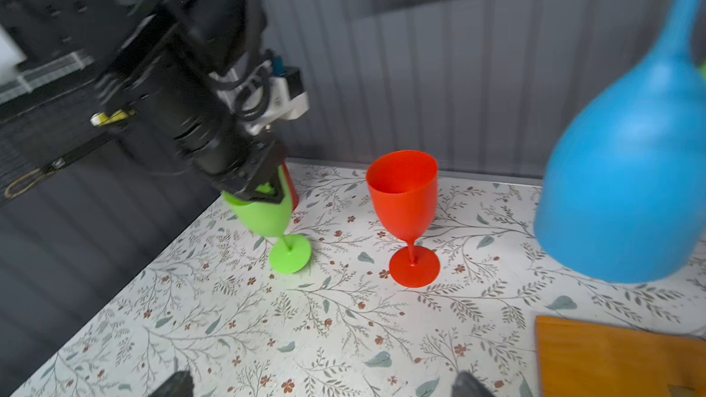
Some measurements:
Operator: Scanning the gripper left-to-right across the camera view, does it line up with the red plastic goblet at 401,175 after or before crossing where it is now?
a) before b) after
Robot: b
Operator: If this photo were flipped upside down, would the tabletop covering at 324,355 appear above the red plastic goblet at 401,175?
a) no b) yes
Robot: b
